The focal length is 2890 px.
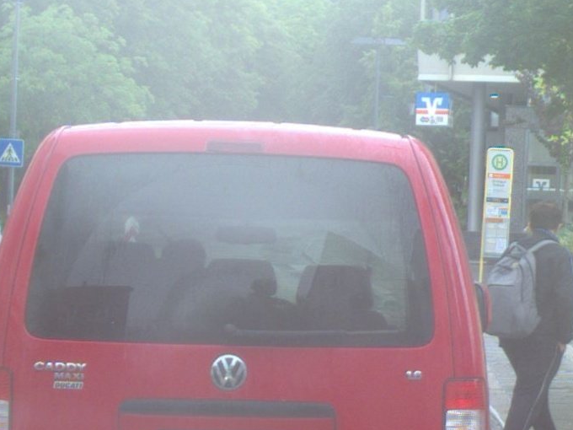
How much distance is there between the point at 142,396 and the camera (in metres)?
8.57

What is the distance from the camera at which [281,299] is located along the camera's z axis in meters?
8.60

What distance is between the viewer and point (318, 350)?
28.3 ft

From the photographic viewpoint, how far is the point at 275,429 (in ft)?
28.1

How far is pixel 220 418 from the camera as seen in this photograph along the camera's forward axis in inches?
337

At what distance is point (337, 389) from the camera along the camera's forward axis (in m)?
8.54

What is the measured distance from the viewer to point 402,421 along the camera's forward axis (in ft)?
28.2

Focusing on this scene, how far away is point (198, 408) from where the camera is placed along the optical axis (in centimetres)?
857

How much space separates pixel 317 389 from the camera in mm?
8554
